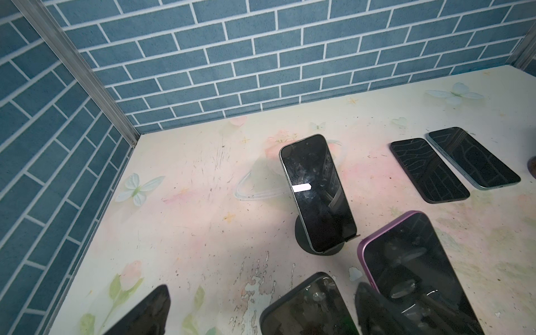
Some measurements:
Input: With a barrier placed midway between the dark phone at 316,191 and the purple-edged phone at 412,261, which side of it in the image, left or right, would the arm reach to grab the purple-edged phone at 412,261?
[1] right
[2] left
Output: 1
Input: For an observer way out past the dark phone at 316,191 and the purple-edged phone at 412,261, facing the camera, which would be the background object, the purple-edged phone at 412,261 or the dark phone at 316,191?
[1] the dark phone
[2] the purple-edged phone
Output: 2
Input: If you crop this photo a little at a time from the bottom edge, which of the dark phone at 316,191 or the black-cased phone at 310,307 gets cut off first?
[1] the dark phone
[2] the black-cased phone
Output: 2
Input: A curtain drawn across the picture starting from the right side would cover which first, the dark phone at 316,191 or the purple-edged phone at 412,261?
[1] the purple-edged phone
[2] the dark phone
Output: 1
